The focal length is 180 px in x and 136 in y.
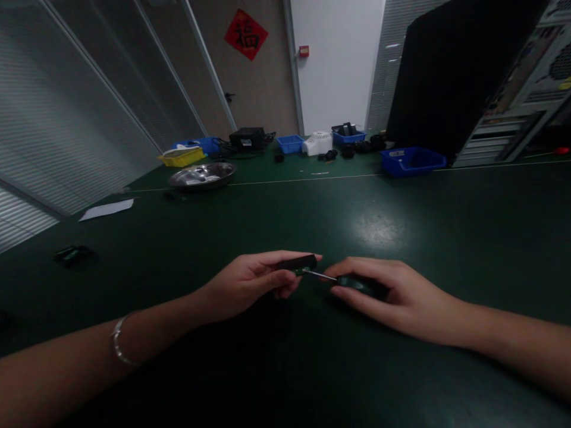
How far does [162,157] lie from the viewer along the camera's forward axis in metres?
0.755

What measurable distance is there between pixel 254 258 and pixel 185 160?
0.762 metres

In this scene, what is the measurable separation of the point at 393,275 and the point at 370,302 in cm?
3.8

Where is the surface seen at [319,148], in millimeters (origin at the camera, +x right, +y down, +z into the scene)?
(129, -329, 672)

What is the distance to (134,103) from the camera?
5.945ft

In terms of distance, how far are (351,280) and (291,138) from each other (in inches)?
32.76

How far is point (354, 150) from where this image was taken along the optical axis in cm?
64.2

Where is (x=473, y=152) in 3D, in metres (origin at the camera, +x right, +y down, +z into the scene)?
(0.485, -0.211, 0.433)

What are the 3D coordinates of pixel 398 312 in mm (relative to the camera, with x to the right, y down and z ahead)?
(95, 109, 154)

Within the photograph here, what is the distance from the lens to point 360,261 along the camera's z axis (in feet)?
0.611

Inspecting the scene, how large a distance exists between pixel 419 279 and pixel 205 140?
1075 mm

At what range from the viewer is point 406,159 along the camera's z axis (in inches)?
19.85

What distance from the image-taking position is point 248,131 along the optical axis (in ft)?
2.701

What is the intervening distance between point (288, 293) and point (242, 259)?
2.77 inches

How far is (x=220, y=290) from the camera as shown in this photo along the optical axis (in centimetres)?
19.9

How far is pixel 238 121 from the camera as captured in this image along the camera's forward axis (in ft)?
8.952

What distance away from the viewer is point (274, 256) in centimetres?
21.6
